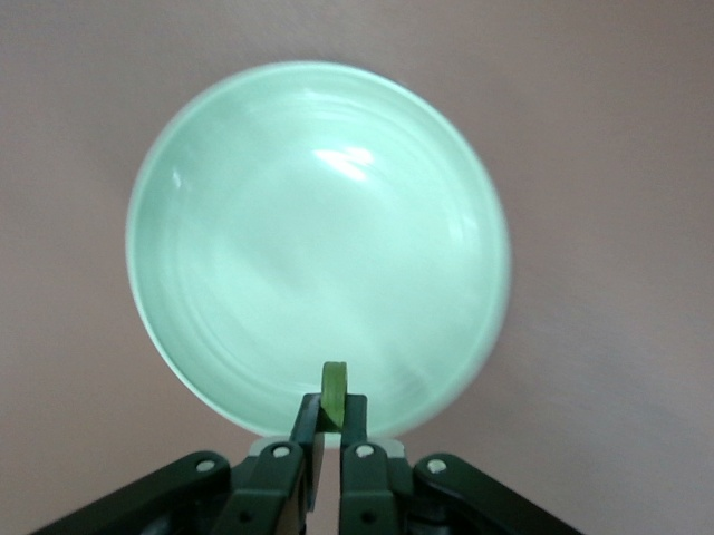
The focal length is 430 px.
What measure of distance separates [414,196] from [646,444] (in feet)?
0.637

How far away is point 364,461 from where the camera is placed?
0.114 metres

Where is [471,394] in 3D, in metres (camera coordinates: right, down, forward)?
(0.065, 0.071, 0.253)

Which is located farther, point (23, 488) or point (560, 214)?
point (23, 488)

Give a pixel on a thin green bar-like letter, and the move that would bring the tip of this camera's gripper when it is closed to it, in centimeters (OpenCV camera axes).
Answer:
(335, 388), offset (0.1, -2.1, -1.0)

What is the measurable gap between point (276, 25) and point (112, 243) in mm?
161

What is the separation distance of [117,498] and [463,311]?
0.173 m

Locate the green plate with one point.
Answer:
(318, 223)

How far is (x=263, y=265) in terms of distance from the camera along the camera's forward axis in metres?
0.247

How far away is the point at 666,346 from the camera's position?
9.18 inches

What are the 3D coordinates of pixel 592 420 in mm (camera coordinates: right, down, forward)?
(134, 85, 246)

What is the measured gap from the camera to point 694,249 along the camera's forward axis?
0.222 meters

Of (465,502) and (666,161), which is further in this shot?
(666,161)

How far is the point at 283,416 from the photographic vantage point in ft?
0.822

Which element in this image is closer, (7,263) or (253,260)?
(253,260)

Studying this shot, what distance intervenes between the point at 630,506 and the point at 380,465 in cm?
22.6

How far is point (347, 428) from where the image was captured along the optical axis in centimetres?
13.5

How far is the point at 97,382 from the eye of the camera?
28.5 centimetres

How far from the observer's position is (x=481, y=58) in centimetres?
21.8
